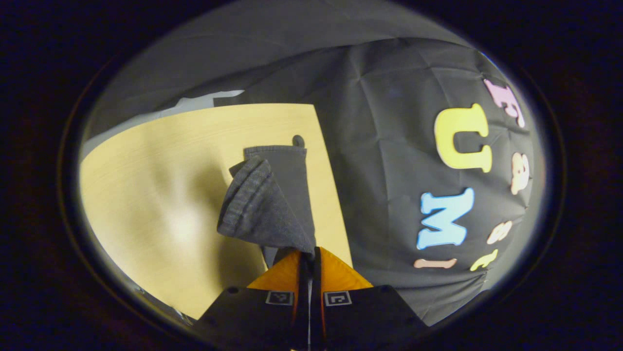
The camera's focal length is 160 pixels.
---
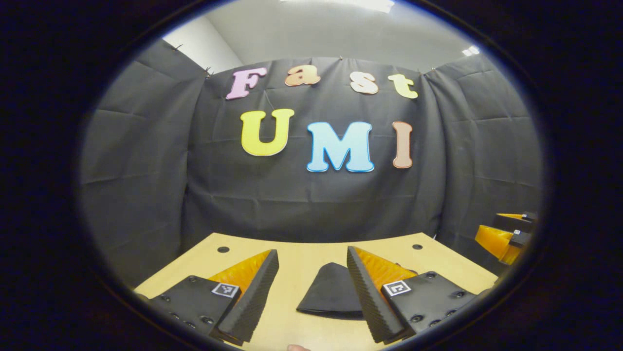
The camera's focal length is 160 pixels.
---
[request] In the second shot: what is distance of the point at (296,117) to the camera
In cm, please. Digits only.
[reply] 66.3
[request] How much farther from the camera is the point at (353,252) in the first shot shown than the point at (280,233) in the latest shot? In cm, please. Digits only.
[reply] 33.1
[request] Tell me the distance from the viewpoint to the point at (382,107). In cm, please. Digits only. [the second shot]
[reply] 64.3
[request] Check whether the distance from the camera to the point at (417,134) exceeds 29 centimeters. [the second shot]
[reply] Yep.
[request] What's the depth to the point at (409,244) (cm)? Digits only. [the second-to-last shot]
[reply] 72.2
